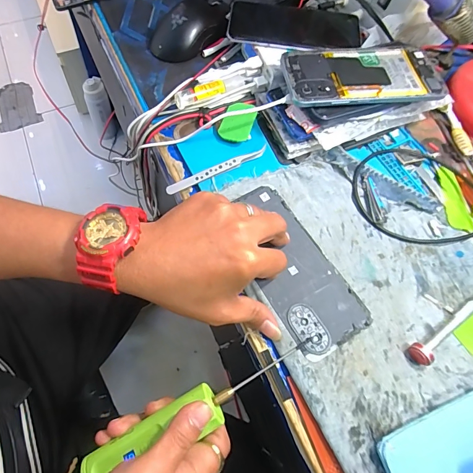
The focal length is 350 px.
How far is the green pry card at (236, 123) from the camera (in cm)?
38.9
